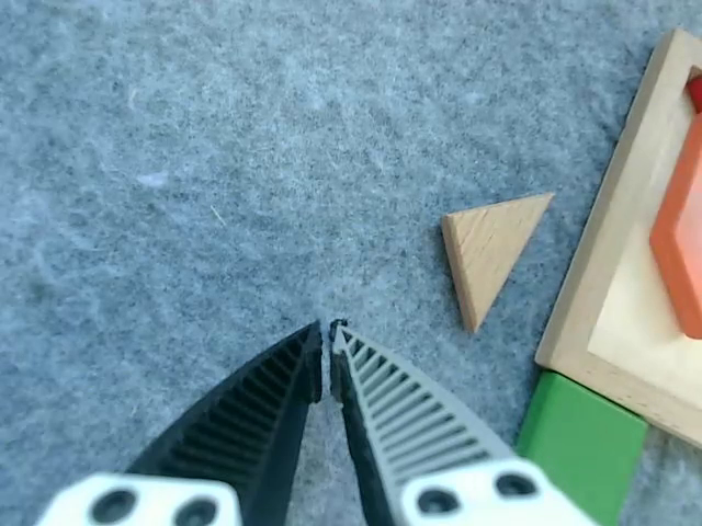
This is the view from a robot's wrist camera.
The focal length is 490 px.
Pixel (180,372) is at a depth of 5.1 inches.
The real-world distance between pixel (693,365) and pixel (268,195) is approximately 5.6 inches.
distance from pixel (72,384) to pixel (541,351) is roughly 5.0 inches
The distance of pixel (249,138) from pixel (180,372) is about 2.6 inches.
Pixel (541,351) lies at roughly 5.7 inches from the camera.
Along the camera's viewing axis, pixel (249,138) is 5.4 inches out.
